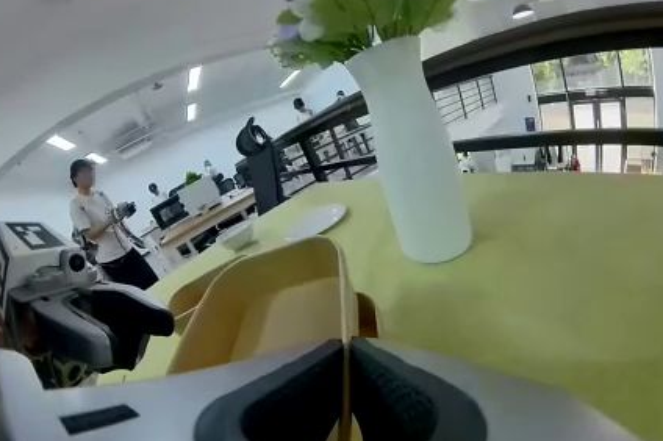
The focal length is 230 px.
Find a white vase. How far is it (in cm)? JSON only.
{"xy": [418, 163], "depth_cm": 22.3}
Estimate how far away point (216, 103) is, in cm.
394.6
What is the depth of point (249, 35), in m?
2.07
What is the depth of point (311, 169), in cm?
119.0
